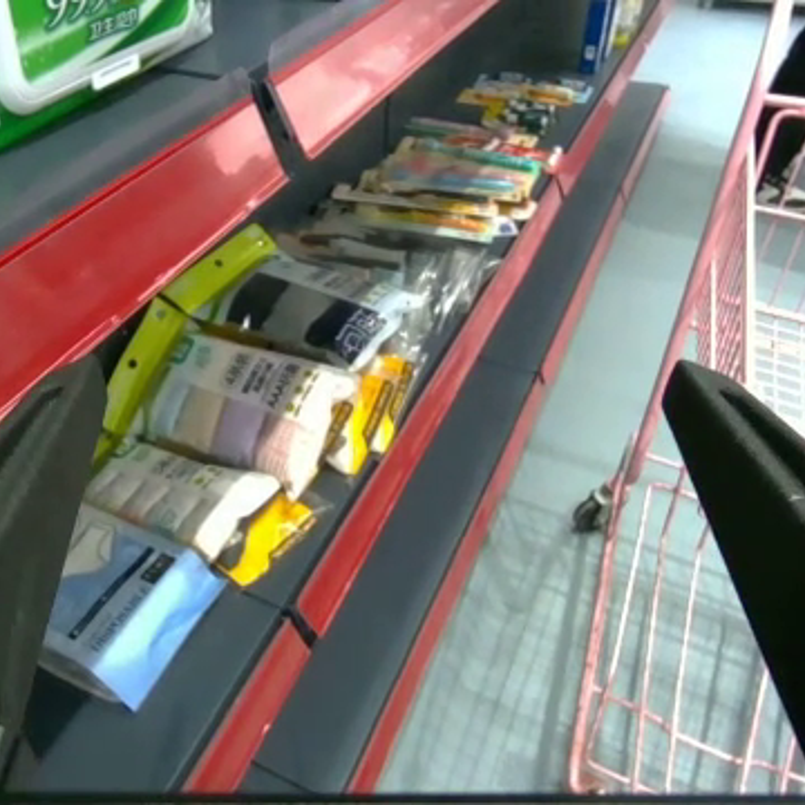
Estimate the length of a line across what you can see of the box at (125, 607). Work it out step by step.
Actual span ≈ 12.7 cm
Edges: (89, 692), (156, 536)
Span in pixels = √((156 - 89)² + (692 - 536)²) = 170 px
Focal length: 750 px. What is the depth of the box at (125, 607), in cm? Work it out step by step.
Depth = focal length · actual span / span in pixels = 750 · 12.7 / 170 = 56.0 cm
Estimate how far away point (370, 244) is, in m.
0.944
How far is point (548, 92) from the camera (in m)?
1.359
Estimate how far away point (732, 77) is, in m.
2.677
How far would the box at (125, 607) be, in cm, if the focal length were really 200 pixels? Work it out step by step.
Depth = focal length · actual span / span in pixels = 200 · 12.7 / 170 = 14.9 cm
